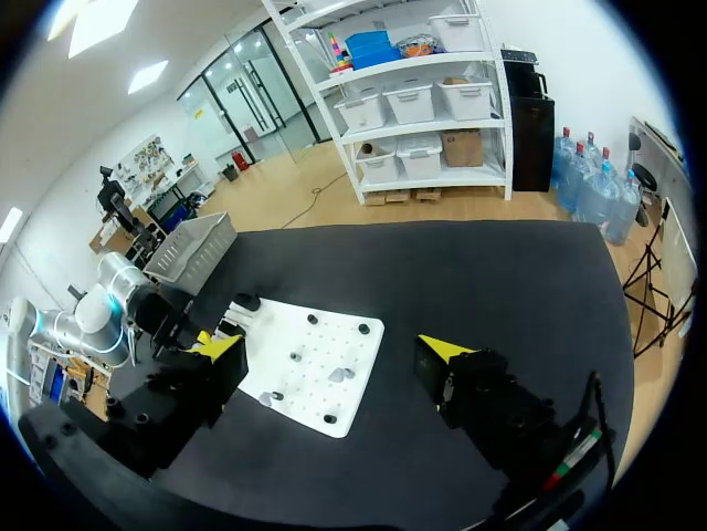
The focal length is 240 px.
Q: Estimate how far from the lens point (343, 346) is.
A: Roughly 0.285 m
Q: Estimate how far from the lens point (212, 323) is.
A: Roughly 0.414 m
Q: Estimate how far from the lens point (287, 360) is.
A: Roughly 0.298 m
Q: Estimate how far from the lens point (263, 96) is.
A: Roughly 2.465 m
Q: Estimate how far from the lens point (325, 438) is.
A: Roughly 0.211 m
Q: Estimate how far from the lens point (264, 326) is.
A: Roughly 0.353 m
